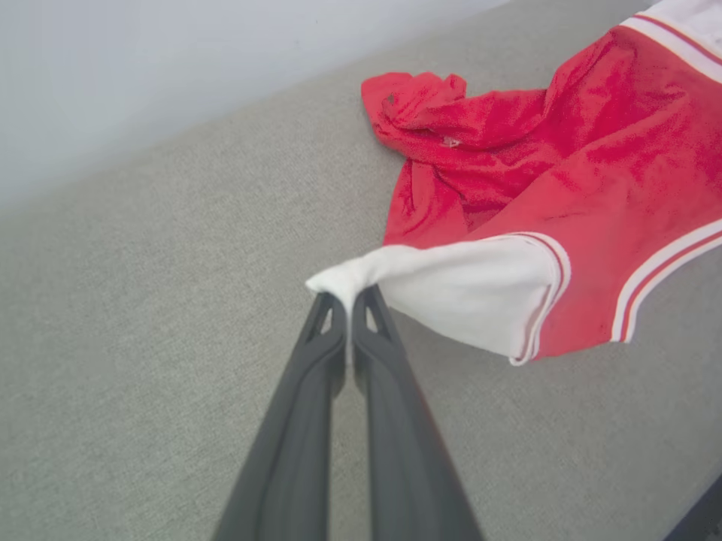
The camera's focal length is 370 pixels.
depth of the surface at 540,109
Its depth is about 32.6cm.
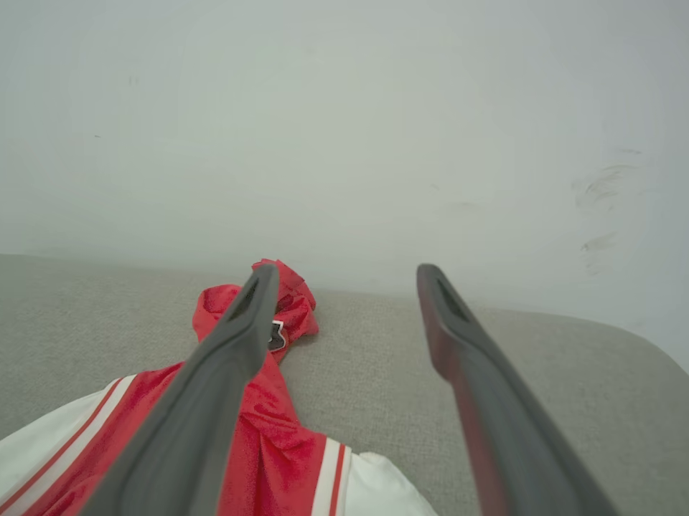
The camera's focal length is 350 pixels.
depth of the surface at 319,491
Its depth is about 20.8cm.
